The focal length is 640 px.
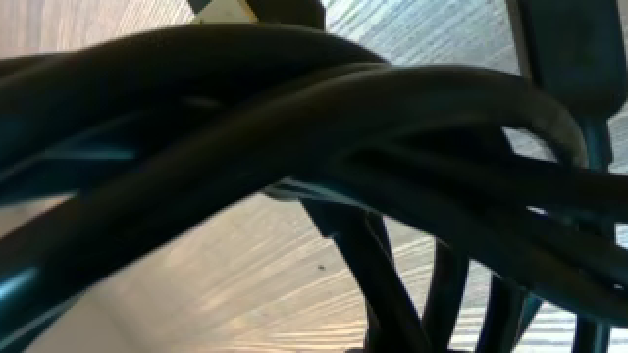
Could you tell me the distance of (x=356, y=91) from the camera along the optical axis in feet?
0.208

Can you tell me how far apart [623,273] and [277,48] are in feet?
0.170

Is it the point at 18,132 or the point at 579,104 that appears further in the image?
the point at 579,104

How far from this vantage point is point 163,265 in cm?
54.0

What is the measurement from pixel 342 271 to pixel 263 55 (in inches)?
10.93

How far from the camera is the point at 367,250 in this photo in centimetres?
8.6

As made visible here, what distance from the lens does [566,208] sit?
7.4 cm

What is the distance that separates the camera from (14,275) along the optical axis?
0.056 metres

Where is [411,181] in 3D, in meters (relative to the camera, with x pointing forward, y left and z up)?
(0.071, -0.011, -0.001)

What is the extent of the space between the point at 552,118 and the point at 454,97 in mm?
19

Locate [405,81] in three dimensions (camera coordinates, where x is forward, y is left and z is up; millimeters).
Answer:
(66, -10, 10)

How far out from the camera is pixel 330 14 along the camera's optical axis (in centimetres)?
22.6

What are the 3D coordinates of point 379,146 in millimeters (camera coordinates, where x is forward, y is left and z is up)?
(69, -7, 3)

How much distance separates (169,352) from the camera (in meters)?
0.719

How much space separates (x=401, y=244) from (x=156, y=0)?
0.522ft

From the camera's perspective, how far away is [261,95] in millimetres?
64

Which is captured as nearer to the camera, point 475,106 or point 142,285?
point 475,106

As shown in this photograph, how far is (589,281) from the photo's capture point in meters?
0.078

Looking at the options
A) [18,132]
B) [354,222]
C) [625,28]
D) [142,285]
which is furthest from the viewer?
[142,285]

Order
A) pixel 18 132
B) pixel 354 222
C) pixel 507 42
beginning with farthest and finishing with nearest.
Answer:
pixel 507 42
pixel 354 222
pixel 18 132

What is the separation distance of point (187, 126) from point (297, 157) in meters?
0.011

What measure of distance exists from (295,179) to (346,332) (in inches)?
12.86
